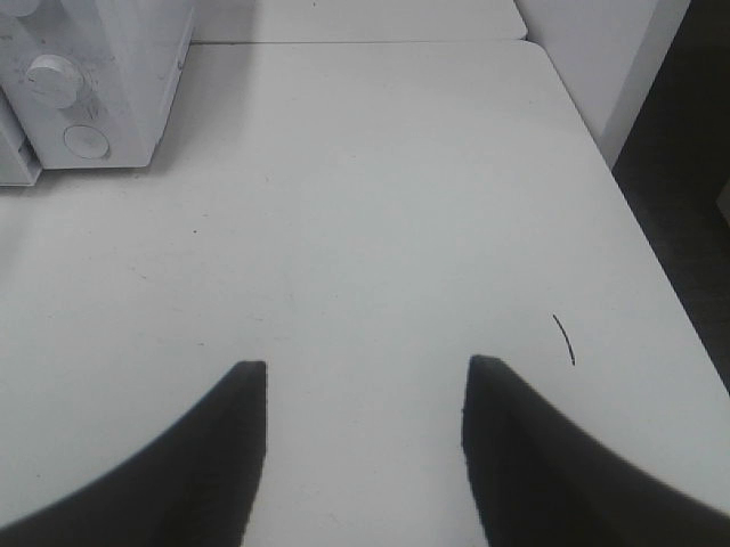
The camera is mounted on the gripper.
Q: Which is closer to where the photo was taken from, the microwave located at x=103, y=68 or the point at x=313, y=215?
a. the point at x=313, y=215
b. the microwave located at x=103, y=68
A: b
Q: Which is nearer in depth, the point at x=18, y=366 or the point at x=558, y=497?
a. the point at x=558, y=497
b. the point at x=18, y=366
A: a
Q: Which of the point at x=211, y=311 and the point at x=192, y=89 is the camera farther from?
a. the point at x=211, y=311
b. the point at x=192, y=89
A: b
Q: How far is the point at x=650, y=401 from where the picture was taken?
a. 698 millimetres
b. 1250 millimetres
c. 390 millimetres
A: c
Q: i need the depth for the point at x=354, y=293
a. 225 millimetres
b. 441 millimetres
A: b
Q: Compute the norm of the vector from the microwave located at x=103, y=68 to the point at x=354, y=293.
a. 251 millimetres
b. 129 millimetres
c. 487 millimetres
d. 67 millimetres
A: a
